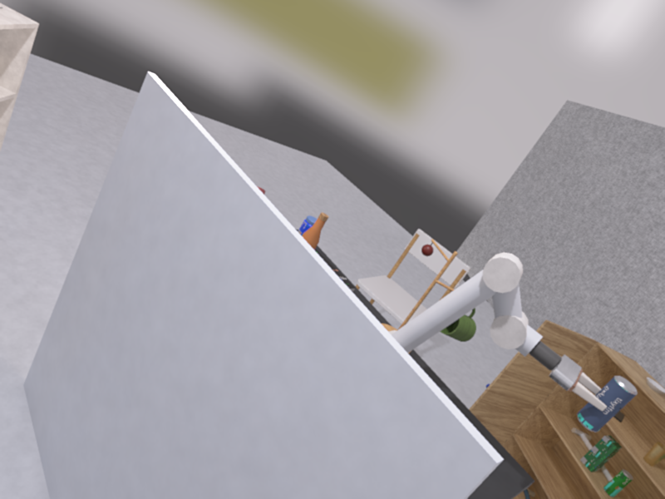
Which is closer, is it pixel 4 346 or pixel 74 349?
pixel 74 349

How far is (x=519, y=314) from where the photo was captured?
3.732 ft

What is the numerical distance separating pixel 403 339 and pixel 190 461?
57.3 centimetres

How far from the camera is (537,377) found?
2.540 metres

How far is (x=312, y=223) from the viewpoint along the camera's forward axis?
177.4 cm

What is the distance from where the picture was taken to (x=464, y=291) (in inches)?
45.22

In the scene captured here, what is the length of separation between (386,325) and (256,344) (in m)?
0.833

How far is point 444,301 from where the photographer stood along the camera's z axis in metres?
1.179

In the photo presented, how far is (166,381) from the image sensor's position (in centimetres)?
105.8

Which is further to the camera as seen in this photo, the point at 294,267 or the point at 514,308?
the point at 514,308

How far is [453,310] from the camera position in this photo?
1161 mm

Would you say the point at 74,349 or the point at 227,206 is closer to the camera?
the point at 227,206

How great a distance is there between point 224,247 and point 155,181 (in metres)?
0.362

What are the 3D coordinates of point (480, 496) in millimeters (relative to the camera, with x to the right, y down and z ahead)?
(353, 588, 1130)

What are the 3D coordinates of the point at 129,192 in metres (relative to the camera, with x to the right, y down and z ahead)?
(-0.550, -0.154, 1.284)

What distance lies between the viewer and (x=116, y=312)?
1.258m

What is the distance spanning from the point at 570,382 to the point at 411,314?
1.865 feet
